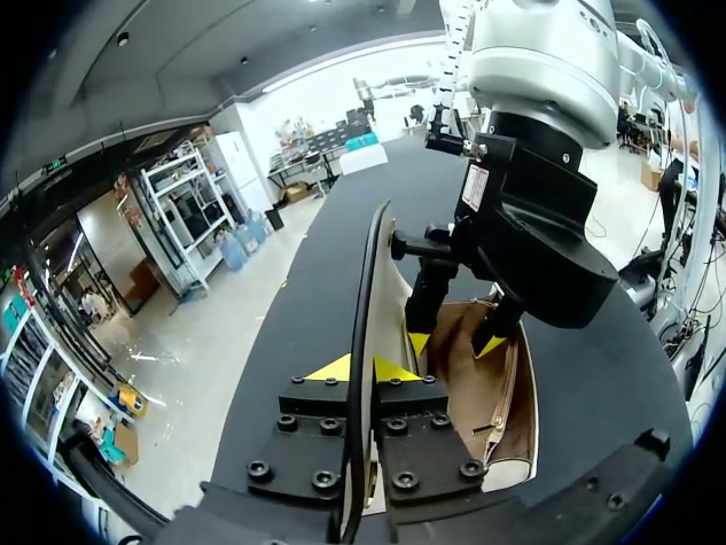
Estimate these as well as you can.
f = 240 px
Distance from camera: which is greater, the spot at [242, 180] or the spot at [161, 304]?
the spot at [242, 180]

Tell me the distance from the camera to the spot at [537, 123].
9 cm

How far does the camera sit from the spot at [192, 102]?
305 cm

